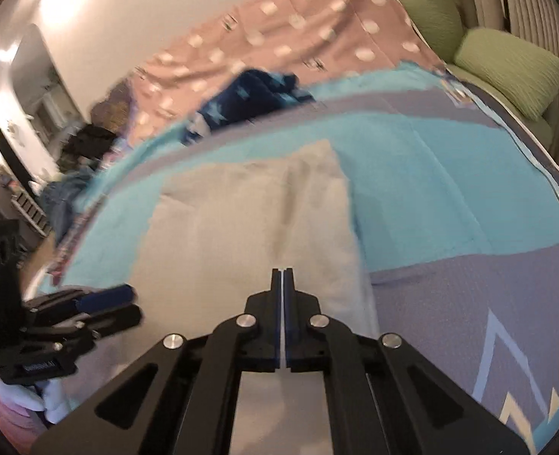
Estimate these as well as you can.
In this image, the depth of the point at <119, 100> is roughly 101.7 cm.
Compared with the point at <383, 340>, the point at <186, 259> is farther from the lens by 13.9 cm.
Looking at the point at <438, 355> and the point at <215, 207>, what sits nearer the lens is the point at <438, 355>.
When the point at <316, 319> and the point at <466, 160> are compared by distance to the camera, the closer is the point at <316, 319>.
The point at <316, 319> lies at a distance from the point at <119, 100> of about 158.2 cm.
The vector from the point at <438, 355> to the point at <186, 259> has a length of 21.7 cm.
Going straight from the point at <215, 207> to the point at <383, 340> covers 20.6 cm.
